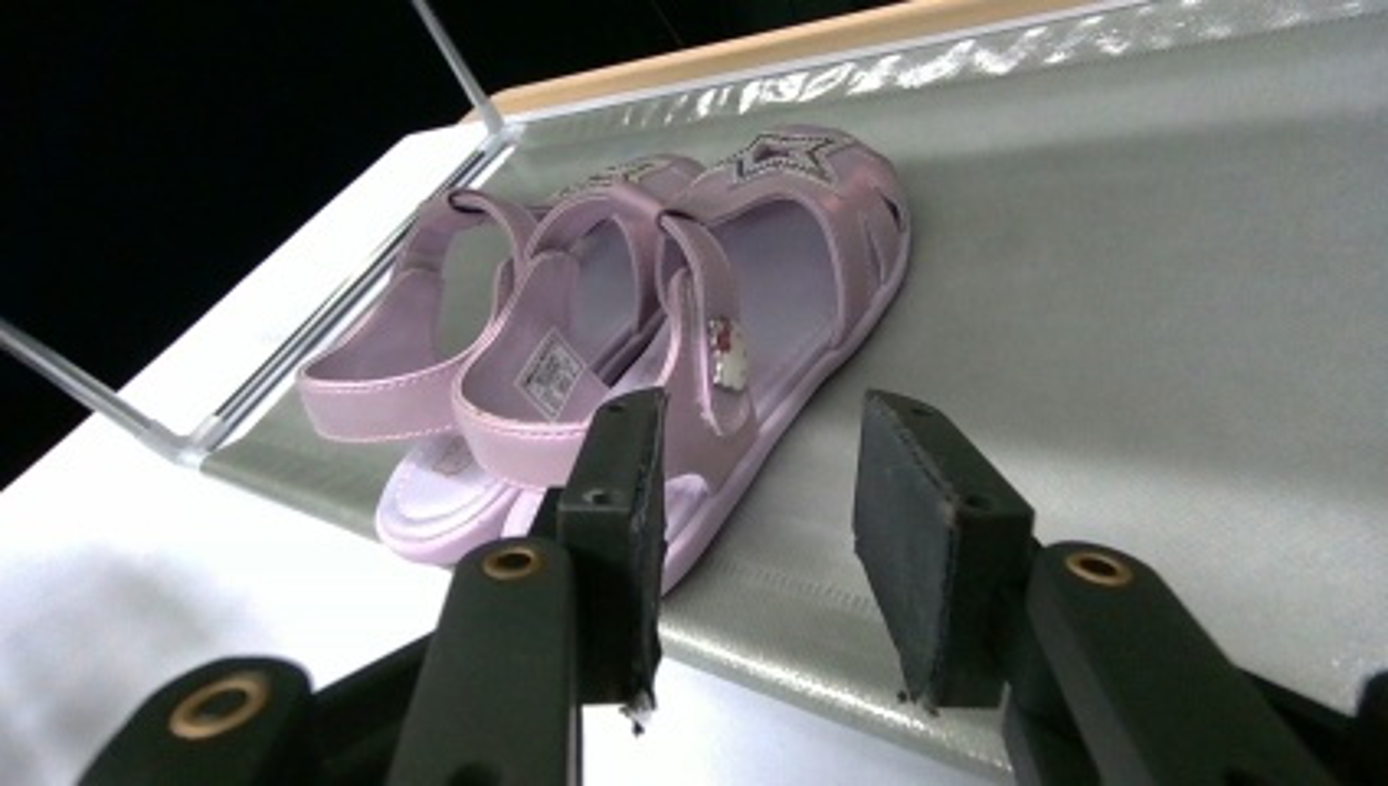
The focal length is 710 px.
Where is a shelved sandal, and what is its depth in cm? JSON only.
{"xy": [787, 224], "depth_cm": 25.7}
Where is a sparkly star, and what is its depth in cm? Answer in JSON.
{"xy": [784, 152], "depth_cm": 21.0}
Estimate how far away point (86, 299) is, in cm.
71.0
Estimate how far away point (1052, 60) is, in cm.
25.6
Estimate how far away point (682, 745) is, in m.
0.15
